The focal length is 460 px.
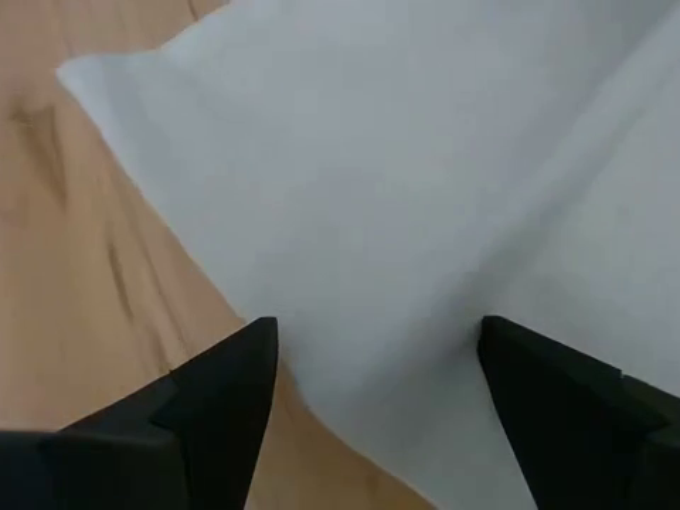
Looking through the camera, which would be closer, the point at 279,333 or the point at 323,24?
the point at 279,333

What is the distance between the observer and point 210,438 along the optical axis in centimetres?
6.2

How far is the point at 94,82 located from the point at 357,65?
0.077 m

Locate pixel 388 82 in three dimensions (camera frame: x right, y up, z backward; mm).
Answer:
(13, 47, -125)

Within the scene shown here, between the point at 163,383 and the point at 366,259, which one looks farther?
the point at 366,259

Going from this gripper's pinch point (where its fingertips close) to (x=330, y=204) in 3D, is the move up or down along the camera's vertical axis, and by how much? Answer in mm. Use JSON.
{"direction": "up", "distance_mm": 33}

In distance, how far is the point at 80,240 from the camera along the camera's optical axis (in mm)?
118

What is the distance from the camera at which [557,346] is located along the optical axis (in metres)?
0.086

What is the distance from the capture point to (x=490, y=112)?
119 mm

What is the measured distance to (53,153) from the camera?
0.128m

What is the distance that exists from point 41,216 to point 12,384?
43mm

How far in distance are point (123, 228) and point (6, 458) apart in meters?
0.093

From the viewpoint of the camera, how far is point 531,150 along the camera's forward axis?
0.115 meters

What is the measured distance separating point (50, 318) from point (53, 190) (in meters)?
0.036

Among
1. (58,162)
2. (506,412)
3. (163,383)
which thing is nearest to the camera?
(163,383)

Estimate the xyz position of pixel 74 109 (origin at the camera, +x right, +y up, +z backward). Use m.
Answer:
(-0.077, 0.042, -0.132)

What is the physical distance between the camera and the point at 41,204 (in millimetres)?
123

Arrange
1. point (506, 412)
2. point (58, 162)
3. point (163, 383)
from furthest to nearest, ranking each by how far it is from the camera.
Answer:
point (58, 162)
point (506, 412)
point (163, 383)

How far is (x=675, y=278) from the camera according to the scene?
0.101 meters

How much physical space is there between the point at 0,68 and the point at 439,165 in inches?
5.34

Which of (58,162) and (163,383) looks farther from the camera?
(58,162)

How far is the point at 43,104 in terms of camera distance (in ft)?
0.440

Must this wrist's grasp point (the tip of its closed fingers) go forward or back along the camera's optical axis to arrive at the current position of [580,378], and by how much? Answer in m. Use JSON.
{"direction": "back", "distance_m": 0.037}

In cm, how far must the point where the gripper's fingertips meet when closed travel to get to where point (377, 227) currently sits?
2.7

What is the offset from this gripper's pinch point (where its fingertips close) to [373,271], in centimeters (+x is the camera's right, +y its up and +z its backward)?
(-0.3, 1.6, -0.1)

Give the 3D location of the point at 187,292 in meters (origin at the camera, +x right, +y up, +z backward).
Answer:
(-0.037, -0.009, -0.111)
